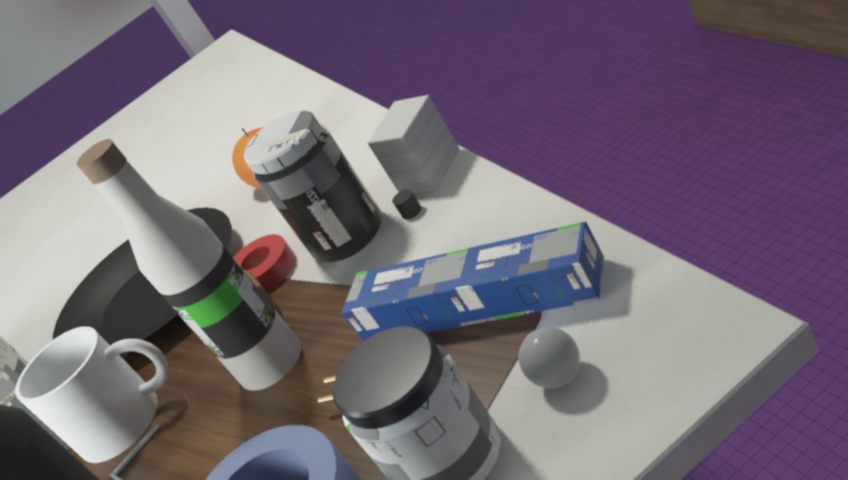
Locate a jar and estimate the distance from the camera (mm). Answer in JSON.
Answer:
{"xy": [313, 186], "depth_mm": 827}

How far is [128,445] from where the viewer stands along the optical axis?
819 mm

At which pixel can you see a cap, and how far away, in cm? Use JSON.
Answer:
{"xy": [406, 204], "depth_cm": 86.7}

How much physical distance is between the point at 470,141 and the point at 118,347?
1.730 metres

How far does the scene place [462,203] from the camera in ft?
2.804

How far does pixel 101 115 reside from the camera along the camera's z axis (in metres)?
4.055

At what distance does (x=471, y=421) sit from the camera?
588 millimetres

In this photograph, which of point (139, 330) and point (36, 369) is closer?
point (36, 369)

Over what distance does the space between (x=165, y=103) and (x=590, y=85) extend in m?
1.250

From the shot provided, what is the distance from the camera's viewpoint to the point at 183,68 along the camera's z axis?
1.510 metres

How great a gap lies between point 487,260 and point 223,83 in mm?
779

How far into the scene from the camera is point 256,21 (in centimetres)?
400.0

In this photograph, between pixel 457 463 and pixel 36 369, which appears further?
pixel 36 369

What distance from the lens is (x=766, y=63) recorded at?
6.902ft

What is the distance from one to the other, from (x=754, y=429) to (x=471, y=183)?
79.6 centimetres

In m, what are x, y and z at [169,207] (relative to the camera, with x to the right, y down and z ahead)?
(-0.188, -0.024, 0.717)

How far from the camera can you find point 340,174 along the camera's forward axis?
0.842 meters

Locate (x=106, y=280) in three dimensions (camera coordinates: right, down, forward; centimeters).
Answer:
(-34.3, 4.4, 104.9)

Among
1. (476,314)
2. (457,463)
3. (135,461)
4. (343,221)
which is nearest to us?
(457,463)
